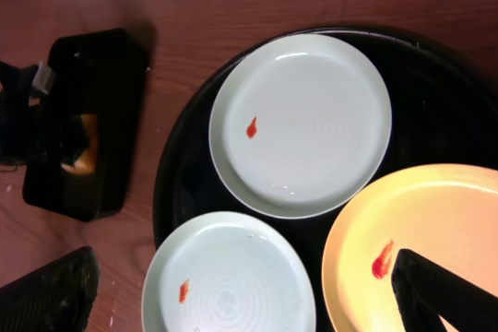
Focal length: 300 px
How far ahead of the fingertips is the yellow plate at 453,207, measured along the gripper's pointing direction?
Close to 5.1 inches.

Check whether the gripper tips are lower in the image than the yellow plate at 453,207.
Yes.

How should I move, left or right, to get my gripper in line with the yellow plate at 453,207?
It's right for the yellow plate at 453,207.

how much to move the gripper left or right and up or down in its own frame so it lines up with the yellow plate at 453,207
It's 6.5 inches right and 2.2 inches down.

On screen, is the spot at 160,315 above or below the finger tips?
The spot at 160,315 appears below the finger tips in the frame.

